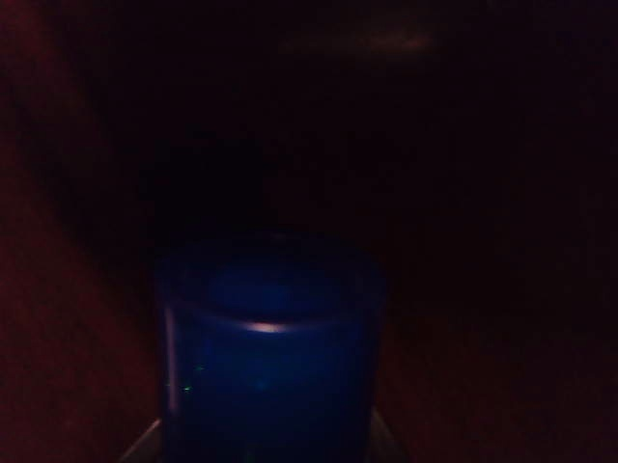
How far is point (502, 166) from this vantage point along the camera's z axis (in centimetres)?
8.5

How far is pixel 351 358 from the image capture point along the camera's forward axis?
0.218ft

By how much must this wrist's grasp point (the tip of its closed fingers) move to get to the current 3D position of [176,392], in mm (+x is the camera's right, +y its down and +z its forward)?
(-13, -12, -27)

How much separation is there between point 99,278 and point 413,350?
0.245 ft

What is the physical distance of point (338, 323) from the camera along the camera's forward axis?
0.07m

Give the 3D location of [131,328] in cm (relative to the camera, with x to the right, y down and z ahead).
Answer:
(-4.4, 2.4, 10.7)

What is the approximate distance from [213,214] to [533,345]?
7.5cm

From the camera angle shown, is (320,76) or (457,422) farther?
(457,422)

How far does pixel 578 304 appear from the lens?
9.1 centimetres

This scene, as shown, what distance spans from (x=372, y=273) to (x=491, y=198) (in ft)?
0.10

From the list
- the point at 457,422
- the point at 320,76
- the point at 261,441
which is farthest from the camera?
the point at 457,422

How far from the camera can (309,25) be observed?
8.1 centimetres

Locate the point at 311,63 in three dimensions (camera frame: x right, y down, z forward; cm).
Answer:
(-0.1, -3.1, 8.3)

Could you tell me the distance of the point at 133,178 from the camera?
0.10 m

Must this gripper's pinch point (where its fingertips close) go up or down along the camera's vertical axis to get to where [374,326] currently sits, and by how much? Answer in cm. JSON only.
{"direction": "up", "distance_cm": 2.2}

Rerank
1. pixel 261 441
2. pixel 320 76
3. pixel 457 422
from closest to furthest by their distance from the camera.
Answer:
pixel 261 441, pixel 320 76, pixel 457 422

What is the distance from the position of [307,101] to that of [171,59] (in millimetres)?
28

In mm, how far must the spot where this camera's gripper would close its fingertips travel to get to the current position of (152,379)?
35

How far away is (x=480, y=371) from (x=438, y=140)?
53 mm

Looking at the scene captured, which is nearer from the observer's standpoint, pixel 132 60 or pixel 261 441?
pixel 261 441

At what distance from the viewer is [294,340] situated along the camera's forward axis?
2.44 inches

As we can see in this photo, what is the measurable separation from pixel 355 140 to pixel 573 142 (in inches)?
1.57

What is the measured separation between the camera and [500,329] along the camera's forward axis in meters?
0.10

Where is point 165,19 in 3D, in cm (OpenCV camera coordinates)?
(-2.8, -4.0, 8.3)

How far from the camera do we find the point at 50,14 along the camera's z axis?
8.5 cm

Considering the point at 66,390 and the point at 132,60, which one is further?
the point at 66,390

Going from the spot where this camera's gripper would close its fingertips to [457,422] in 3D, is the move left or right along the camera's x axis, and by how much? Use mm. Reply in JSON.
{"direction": "right", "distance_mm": 43}
